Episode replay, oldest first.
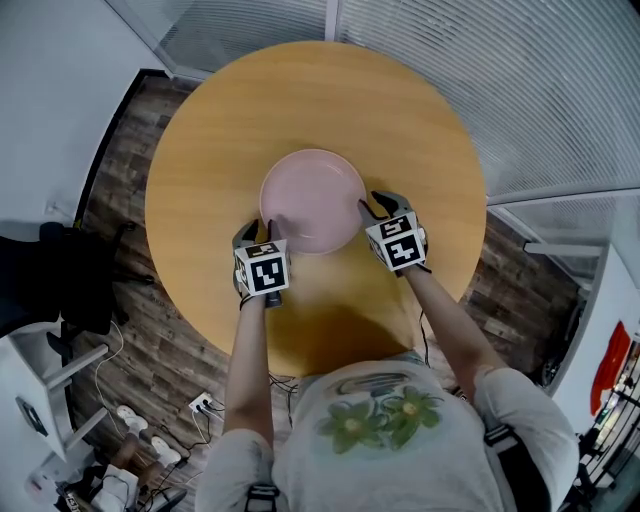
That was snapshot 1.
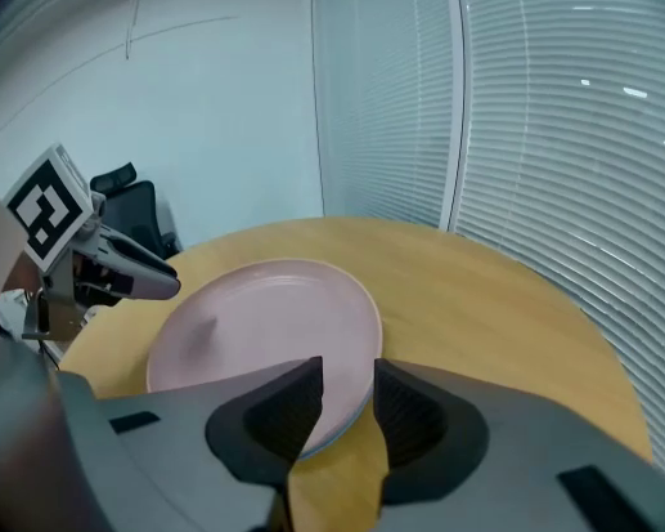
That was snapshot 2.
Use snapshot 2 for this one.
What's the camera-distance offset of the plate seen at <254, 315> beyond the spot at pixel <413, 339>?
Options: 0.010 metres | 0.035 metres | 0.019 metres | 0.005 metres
0.035 metres
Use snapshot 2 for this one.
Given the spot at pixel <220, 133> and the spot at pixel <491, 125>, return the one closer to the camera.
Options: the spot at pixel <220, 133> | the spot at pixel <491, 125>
the spot at pixel <491, 125>
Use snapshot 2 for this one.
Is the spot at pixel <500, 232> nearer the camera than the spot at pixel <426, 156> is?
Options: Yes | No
Yes
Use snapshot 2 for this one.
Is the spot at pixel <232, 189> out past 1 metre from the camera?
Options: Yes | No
Yes
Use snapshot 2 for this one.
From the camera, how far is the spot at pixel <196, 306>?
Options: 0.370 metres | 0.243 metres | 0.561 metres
0.243 metres
